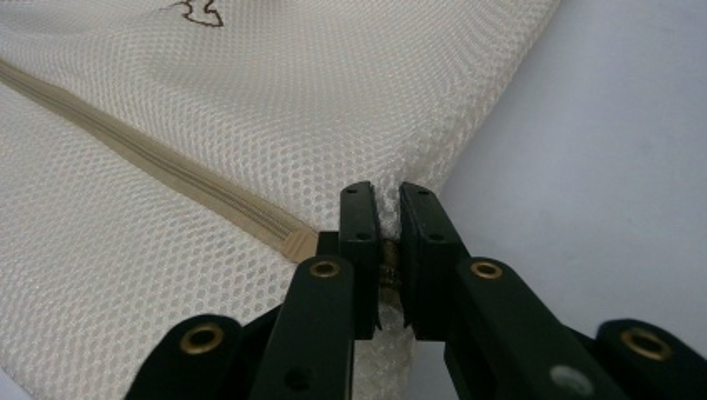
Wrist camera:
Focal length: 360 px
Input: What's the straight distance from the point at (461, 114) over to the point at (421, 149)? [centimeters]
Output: 2.7 cm
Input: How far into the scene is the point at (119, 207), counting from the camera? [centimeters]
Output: 15.0 cm
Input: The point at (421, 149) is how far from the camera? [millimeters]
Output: 121 mm
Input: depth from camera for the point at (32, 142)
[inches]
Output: 7.2 in
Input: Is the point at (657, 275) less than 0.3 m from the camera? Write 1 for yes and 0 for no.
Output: 1
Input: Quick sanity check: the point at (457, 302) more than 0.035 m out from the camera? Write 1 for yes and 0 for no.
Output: 1
